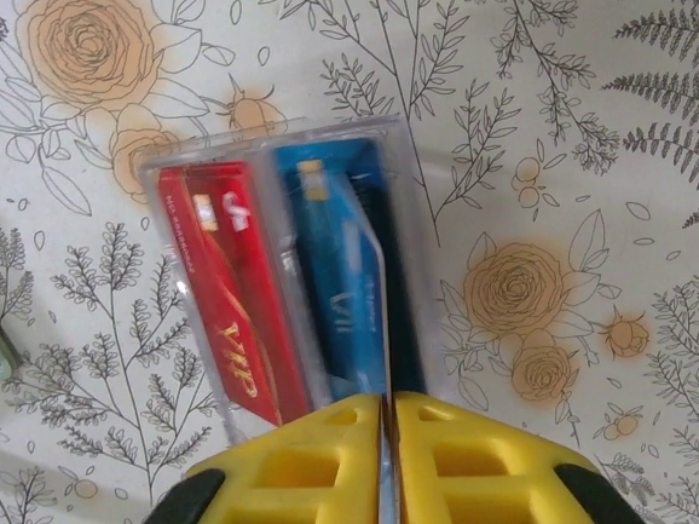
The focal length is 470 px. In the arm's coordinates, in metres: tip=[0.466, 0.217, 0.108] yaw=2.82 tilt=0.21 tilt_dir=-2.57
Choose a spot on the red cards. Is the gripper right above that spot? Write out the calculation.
Red cards: pixel (221, 295)
Where the gripper would land: (372, 346)
Gap right in the picture ~ -0.042 m
Gap up in the picture ~ 0.003 m
Picture right, in the arm's axes = (cos(yaw), sin(yaw)) = (cos(2.82), sin(2.82)) = (-0.949, 0.316)
Picture up, in the arm's axes = (-sin(yaw), cos(yaw)) = (-0.316, -0.949)
Move = gap right * picture right + gap up * picture up = -0.042 * (-0.949, 0.316) + 0.003 * (-0.316, -0.949) = (0.039, -0.016) m
New position = tip + move = (0.466, 0.217) + (0.039, -0.016) = (0.505, 0.201) m
Length of the move = sqrt(0.039**2 + (-0.016)**2) = 0.042 m
Lined up (within 0.02 m)? 0.042 >= 0.02, so no
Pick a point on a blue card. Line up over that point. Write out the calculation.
Blue card: pixel (342, 269)
Where the gripper would land: (372, 346)
Gap right in the picture ~ -0.007 m
Gap up in the picture ~ 0.020 m
Picture right, in the arm's axes = (cos(yaw), sin(yaw)) = (cos(2.82), sin(2.82)) = (-0.949, 0.316)
Picture up, in the arm's axes = (-sin(yaw), cos(yaw)) = (-0.316, -0.949)
Move = gap right * picture right + gap up * picture up = -0.007 * (-0.949, 0.316) + 0.020 * (-0.316, -0.949) = (0.000, -0.021) m
New position = tip + move = (0.466, 0.217) + (0.000, -0.021) = (0.466, 0.196) m
Length of the move = sqrt(0.000**2 + (-0.021)**2) = 0.021 m
Lined up before moving (within 0.02 m)? 0.021 >= 0.02, so no
